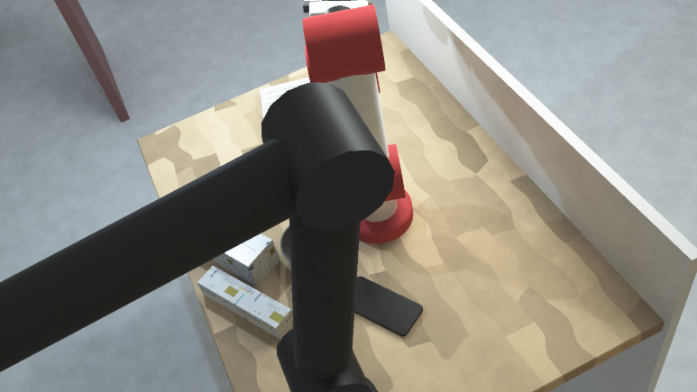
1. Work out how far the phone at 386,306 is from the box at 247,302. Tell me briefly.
Roughly 0.25m in a straight line.
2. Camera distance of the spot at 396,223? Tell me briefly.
Close to 1.35m.
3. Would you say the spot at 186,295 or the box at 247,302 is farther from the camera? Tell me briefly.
I'd go with the spot at 186,295.
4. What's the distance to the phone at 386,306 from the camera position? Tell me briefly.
Approximately 1.26m.
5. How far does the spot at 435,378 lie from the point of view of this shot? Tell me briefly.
About 1.17m from the camera.
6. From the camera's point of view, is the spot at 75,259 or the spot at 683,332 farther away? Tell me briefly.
Looks like the spot at 683,332.
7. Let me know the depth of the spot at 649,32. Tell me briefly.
Roughly 2.71m from the viewpoint.
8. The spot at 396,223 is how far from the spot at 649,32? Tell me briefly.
Straight line: 1.84m.
